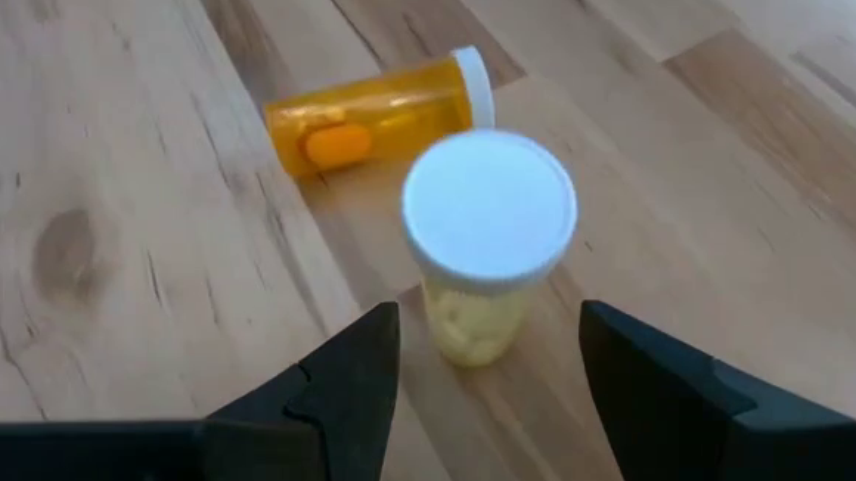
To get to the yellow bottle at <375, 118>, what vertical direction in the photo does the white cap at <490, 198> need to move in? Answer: up
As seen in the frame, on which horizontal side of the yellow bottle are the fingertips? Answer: right
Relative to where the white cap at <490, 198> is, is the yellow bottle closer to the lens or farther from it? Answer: farther
